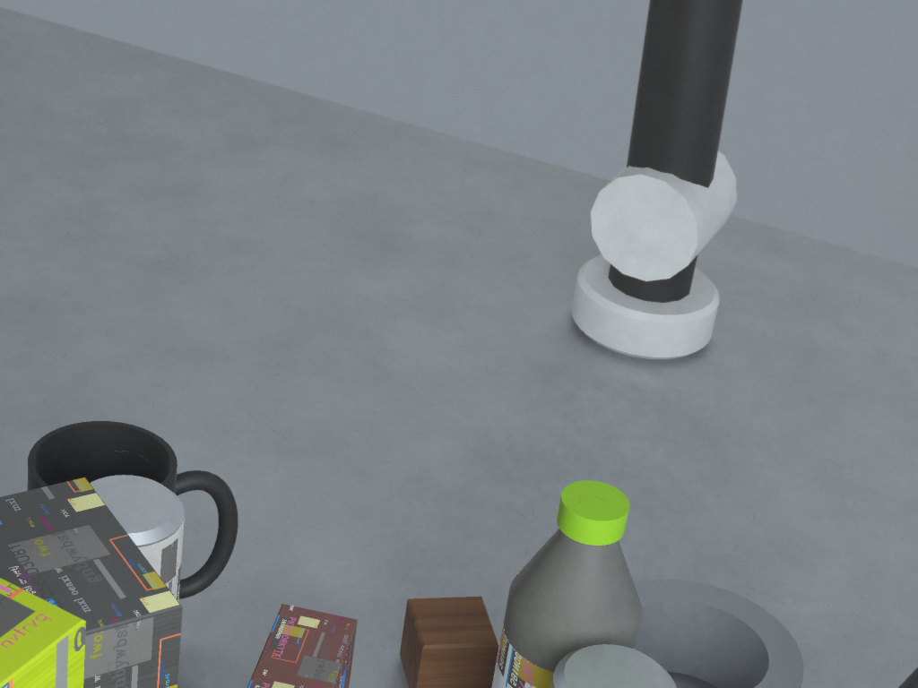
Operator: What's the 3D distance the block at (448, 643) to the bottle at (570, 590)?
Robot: 0.145 metres
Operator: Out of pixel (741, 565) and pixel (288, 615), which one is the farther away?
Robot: Pixel (741, 565)
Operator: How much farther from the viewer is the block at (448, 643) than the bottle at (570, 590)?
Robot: 0.127 metres
